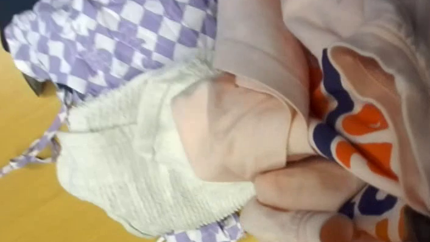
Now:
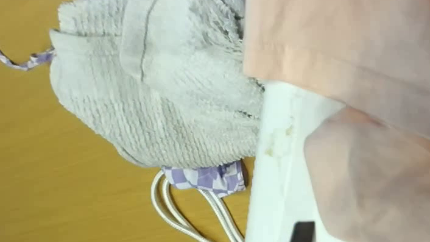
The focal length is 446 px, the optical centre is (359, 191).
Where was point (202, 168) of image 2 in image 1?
[204, 226]
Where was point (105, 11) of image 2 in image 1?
[116, 106]
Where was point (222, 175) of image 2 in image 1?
[222, 229]
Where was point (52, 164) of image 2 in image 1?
out of view
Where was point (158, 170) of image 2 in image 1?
[157, 239]
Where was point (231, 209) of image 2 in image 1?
out of view
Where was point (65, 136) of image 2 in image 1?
[51, 230]
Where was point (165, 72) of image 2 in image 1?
[177, 147]
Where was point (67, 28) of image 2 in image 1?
[79, 127]
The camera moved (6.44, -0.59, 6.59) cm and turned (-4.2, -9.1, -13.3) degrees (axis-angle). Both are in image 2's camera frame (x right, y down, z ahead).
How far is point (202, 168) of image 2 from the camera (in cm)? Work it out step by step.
Same point in image 1: (204, 226)
Lens distortion: small
Without the rotation = (204, 226) rotated by (4.2, 9.1, 13.3) degrees = (279, 166)
Disparity in x = 279 − 202 = 77 px
Pixels from centre = 279 − 359 = -80 px
Depth = (focal length × move right − pixels from centre × move ahead) ÷ disparity = (446 × 6.44 − (-80) × 6.59) ÷ 77 = (2872.24 − (-527.2)) ÷ 77 = 3399.44 ÷ 77 = 44.1 cm
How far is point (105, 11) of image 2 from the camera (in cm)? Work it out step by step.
Same point in image 1: (116, 106)
Lens distortion: small
Without the rotation = (116, 106) rotated by (4.2, 9.1, 13.3) degrees = (225, 35)
Disparity in x = 225 − 105 = 120 px
Pixels from centre = 225 − 359 = -134 px
Depth = (focal length × move right − pixels from centre × move ahead) ÷ disparity = (446 × 6.44 − (-134) × 6.59) ÷ 120 = (2872.24 − (-883.06)) ÷ 120 = 3755.3 ÷ 120 = 31.3 cm
